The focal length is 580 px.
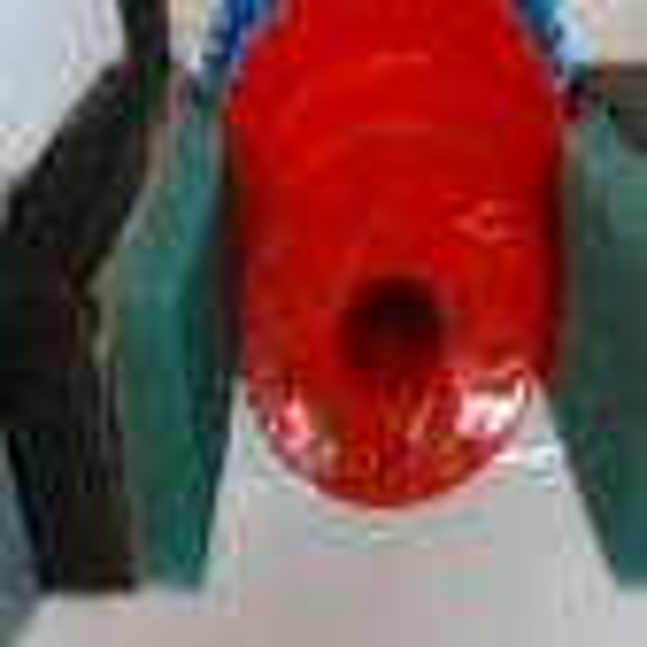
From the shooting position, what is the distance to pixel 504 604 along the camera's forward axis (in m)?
0.428

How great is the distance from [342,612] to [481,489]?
155mm

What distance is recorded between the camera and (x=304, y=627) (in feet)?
1.438

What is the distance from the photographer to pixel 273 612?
17.23 inches

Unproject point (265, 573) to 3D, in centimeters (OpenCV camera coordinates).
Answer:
(-4.7, 19.4, 42.7)

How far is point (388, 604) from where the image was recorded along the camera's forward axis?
1.416 ft

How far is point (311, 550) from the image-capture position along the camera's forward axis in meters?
0.420

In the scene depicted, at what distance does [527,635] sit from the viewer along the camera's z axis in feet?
1.414

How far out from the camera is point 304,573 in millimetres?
427

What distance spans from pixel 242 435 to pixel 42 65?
304 millimetres

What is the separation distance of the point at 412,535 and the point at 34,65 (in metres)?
0.445

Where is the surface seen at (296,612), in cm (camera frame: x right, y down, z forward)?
(-2.4, 23.3, 43.7)

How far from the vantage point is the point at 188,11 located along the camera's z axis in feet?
1.021

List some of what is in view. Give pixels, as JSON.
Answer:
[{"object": "red gear", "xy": [365, 196]}]

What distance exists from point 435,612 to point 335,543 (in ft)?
0.353
